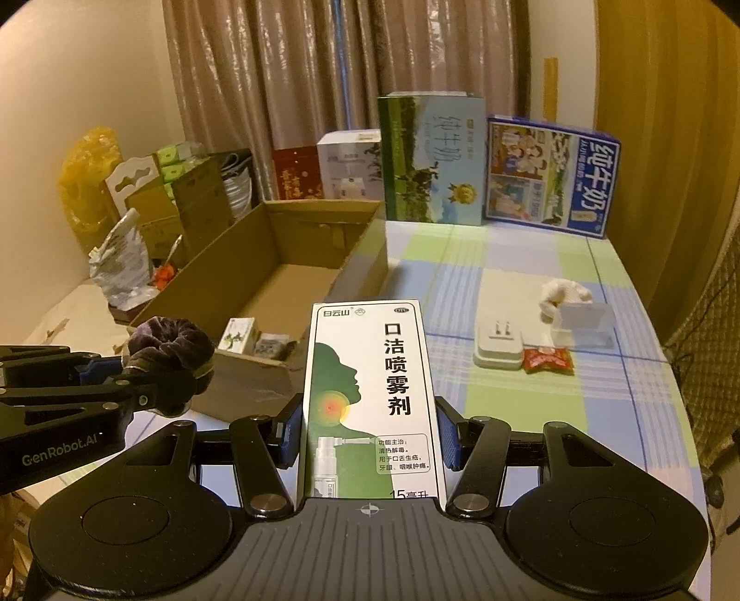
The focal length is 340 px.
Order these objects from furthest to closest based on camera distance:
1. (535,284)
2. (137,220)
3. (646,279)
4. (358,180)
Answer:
(137,220) → (646,279) → (358,180) → (535,284)

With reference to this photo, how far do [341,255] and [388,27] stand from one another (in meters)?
1.24

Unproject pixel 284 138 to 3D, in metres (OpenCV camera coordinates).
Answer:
(-0.425, -0.905, 1.528)

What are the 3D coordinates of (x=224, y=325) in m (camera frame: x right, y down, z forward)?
(-0.216, 0.009, 0.484)

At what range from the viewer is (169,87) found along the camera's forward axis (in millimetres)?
1407

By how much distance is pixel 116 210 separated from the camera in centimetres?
112.4

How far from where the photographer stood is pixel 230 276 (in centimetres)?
48.6

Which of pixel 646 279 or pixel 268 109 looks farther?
pixel 268 109

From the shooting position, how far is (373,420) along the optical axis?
11.8 centimetres

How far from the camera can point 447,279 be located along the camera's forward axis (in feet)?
1.79

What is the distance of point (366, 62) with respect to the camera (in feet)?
3.92

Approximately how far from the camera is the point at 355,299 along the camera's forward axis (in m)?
0.41

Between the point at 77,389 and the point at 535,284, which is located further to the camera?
the point at 535,284

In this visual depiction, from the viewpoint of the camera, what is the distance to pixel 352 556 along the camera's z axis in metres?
0.04

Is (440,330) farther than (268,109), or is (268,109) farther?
(268,109)

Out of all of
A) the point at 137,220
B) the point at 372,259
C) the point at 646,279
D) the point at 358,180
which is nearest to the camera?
the point at 372,259

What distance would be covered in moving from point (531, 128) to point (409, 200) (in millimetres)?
295

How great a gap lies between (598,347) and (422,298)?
10.70 inches

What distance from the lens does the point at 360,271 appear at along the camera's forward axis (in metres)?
0.41

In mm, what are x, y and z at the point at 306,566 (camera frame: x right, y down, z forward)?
(-9, 37, 42)

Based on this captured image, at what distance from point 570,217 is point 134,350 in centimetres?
75.2

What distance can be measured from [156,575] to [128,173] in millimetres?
1695

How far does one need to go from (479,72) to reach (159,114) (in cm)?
171.7
